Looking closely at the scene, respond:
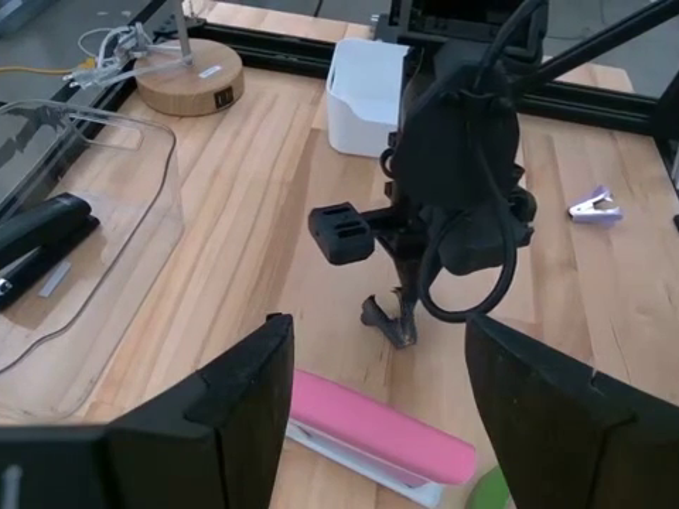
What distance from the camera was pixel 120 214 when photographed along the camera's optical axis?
483 millimetres

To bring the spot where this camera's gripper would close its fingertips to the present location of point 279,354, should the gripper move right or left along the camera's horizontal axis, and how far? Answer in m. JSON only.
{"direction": "left", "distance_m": 0.022}

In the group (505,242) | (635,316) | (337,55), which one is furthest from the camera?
(337,55)

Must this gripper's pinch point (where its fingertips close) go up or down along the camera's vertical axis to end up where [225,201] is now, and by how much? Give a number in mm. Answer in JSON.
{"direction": "up", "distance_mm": 78}

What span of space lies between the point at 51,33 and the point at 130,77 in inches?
87.07

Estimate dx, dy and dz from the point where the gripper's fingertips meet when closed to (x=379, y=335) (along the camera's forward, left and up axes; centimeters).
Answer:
(30.8, -2.6, -5.4)

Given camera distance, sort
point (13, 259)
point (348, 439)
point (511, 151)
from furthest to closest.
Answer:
1. point (13, 259)
2. point (348, 439)
3. point (511, 151)

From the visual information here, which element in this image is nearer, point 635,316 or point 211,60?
point 635,316

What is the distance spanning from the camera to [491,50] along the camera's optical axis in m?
0.21

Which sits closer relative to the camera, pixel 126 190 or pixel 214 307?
pixel 214 307

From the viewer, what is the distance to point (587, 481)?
0.06 metres

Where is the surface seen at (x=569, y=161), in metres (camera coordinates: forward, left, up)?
(0.597, -0.301, 0.121)

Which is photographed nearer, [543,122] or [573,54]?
[573,54]

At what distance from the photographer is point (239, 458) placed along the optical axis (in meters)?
0.07

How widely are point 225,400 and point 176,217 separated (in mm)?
450

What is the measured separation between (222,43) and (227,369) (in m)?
0.73

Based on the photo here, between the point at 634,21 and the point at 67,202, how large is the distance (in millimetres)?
663

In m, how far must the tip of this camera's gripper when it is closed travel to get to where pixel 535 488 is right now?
0.04

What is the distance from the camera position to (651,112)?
649mm

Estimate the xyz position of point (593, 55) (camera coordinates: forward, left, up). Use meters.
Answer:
(0.582, -0.325, 0.255)

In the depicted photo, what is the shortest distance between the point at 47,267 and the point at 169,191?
5.60 inches

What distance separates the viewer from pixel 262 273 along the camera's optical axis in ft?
1.47

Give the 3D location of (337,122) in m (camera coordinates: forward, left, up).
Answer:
(0.539, 0.003, 0.155)

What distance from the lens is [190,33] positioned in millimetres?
699

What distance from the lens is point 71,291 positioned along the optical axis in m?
0.42

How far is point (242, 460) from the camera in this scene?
0.07 metres

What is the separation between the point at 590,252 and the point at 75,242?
53.9 cm
